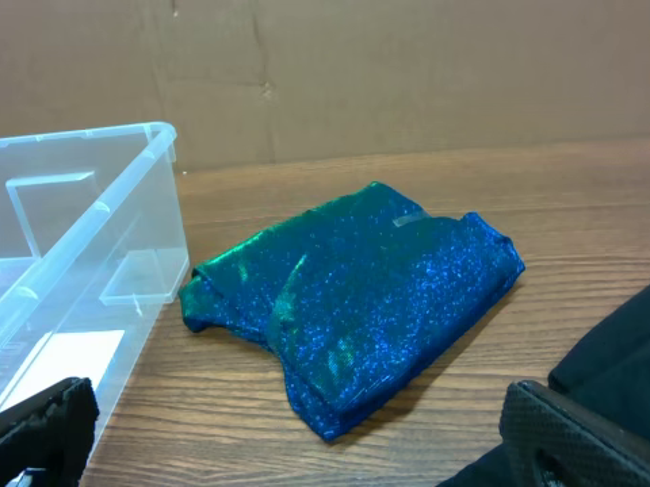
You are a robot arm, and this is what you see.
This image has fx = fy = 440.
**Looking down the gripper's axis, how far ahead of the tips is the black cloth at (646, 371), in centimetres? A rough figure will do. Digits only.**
14

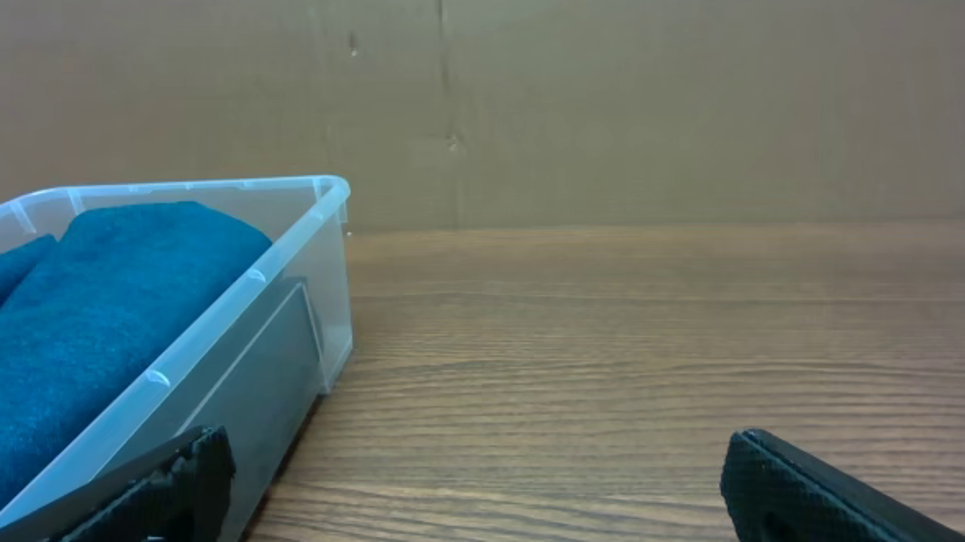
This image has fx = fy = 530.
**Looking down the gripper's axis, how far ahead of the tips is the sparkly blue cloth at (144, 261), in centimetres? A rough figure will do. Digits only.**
21

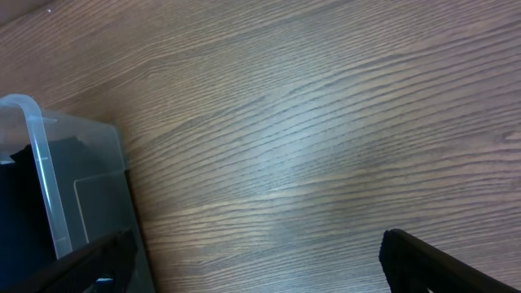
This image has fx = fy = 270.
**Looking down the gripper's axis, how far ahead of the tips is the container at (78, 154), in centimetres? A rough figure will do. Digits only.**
20

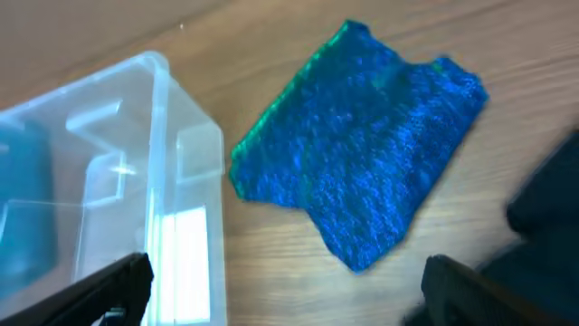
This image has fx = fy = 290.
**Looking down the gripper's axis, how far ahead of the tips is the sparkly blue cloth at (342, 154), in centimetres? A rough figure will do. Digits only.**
20

